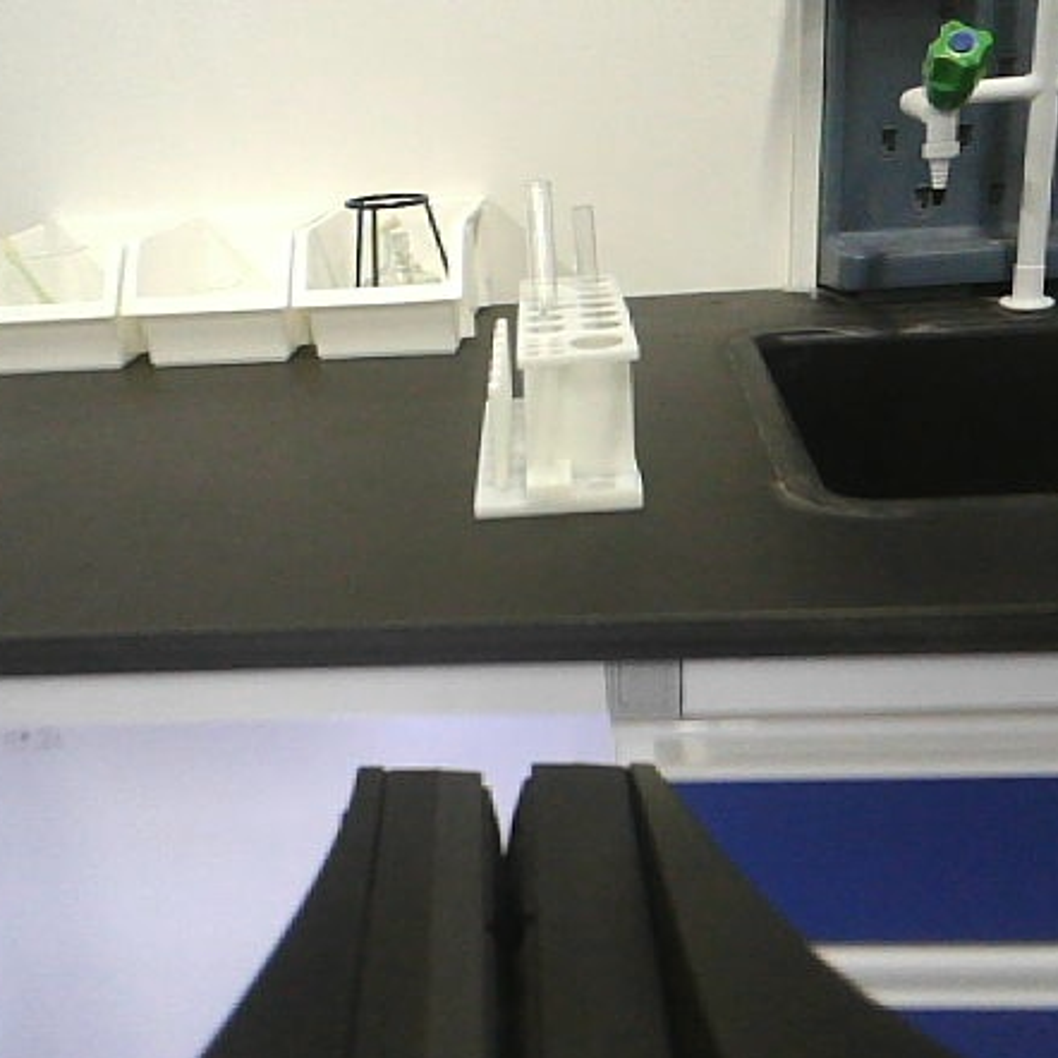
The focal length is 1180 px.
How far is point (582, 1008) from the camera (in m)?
0.088
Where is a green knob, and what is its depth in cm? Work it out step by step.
Pixel: (956, 65)
Edges: (927, 58), (982, 76)
Size in pixels = sqrt((982 - 927)^2 + (76 - 58)^2) = 58 px
Actual size ≈ 3.9 cm
Depth = focal length * actual size / size in pixels = 1180 * 3.9 / 58 = 79.3 cm
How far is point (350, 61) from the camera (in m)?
1.191
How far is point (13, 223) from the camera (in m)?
1.283
